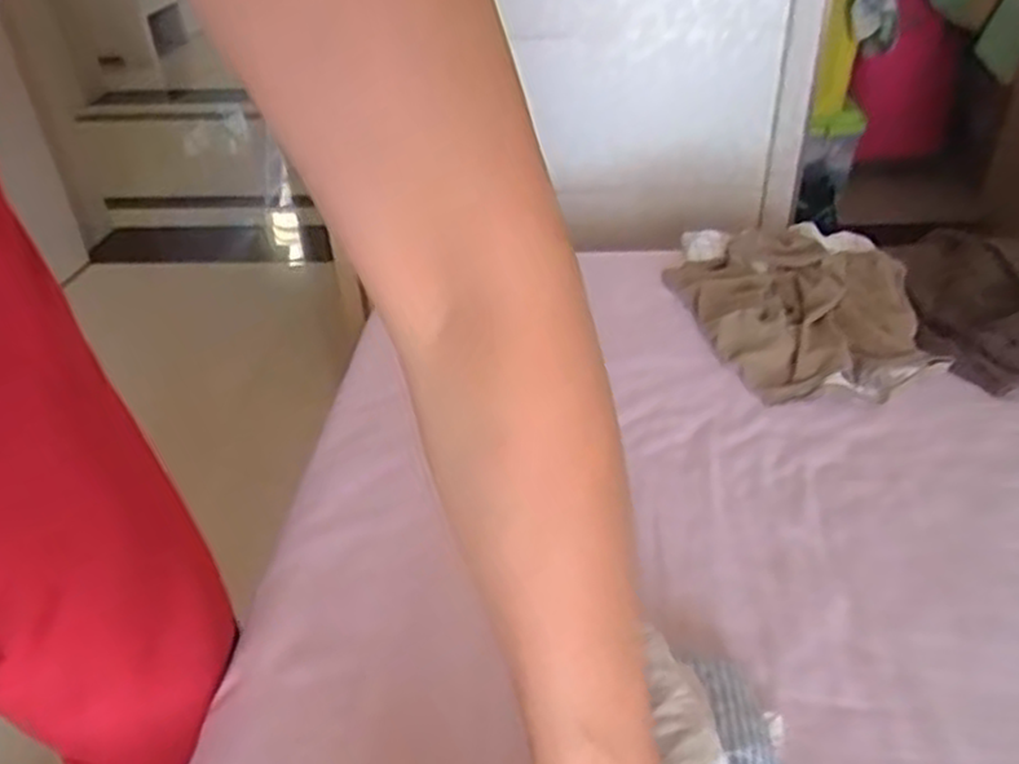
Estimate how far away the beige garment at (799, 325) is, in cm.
94.6
